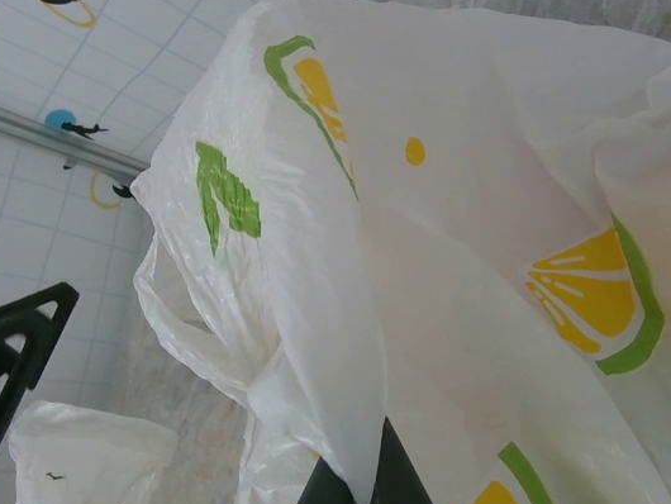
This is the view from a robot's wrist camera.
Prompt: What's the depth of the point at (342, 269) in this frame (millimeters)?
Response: around 92 mm

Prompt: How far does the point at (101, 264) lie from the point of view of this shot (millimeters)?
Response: around 890 mm

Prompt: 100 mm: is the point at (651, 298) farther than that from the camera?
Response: yes

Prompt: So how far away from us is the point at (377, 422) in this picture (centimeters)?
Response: around 8.1 cm

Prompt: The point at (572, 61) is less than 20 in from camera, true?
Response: yes

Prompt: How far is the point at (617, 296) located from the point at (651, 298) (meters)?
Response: around 0.014 m

